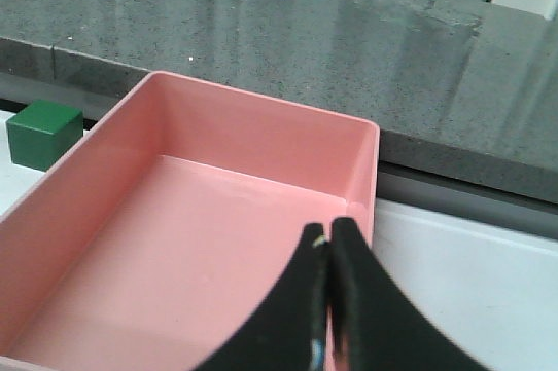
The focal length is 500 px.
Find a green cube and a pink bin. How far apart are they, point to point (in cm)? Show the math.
Green cube: pixel (46, 127), depth ≈ 49.2 cm
Pink bin: pixel (151, 239), depth ≈ 45.6 cm
Offset in the image plane ≈ 15.2 cm
Depth offset = 49.2 − 45.6 = 3.6 cm
Total distance = √(offset in the image plane² + depth offset²) = √(15.2² + 3.6²) = 15.6 cm
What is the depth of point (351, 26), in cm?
79.6
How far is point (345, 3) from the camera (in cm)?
89.3
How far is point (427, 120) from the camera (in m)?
0.569
